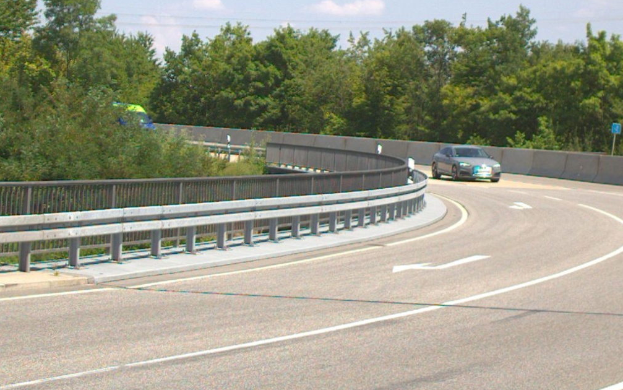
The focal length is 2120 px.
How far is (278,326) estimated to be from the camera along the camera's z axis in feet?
65.8

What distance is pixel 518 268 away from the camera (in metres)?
30.1

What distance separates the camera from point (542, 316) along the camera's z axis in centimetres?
2220

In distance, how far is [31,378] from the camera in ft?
49.4

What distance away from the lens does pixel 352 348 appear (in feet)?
59.2

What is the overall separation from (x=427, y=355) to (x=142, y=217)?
1003 centimetres

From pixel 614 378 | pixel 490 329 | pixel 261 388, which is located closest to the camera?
pixel 261 388

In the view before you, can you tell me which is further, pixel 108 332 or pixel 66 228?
pixel 66 228

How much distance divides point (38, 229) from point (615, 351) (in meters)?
8.31

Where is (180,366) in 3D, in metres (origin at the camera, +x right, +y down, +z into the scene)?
(-1.01, 1.32, 16.40)

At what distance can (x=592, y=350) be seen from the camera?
1850 centimetres

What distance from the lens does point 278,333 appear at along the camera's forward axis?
760 inches

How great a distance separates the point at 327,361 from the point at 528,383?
2025 millimetres

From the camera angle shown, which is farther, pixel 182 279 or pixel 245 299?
pixel 182 279

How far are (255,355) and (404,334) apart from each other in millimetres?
2628

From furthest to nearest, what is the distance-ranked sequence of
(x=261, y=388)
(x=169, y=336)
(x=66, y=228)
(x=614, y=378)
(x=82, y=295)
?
(x=66, y=228)
(x=82, y=295)
(x=169, y=336)
(x=614, y=378)
(x=261, y=388)

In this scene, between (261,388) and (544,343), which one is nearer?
(261,388)

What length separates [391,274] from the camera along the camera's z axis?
1118 inches

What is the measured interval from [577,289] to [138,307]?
23.1 feet

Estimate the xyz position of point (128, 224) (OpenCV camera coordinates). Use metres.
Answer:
(-2.29, 0.37, 26.58)

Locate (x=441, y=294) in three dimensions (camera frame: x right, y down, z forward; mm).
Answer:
(1520, 1153, 24865)

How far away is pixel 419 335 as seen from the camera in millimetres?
19576

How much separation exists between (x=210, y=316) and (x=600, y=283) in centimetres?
807
